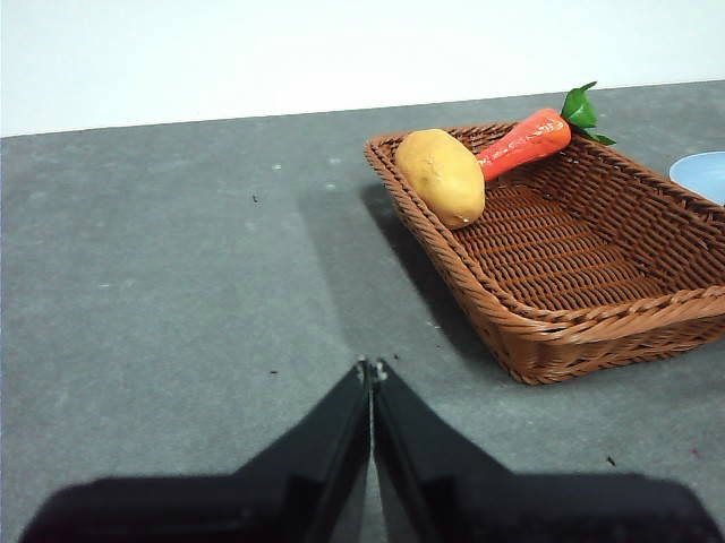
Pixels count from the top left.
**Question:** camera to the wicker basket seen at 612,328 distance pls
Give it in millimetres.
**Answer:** Approximately 234 millimetres.

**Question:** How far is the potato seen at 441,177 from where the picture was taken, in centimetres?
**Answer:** Approximately 38.2 centimetres.

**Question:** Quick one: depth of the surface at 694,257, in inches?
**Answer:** Approximately 13.1 inches.

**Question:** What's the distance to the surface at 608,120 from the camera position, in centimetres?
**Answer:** Approximately 68.9 centimetres.

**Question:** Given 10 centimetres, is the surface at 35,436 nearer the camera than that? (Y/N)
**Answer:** N.

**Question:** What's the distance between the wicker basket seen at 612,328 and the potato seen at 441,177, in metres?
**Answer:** Approximately 0.185 metres.

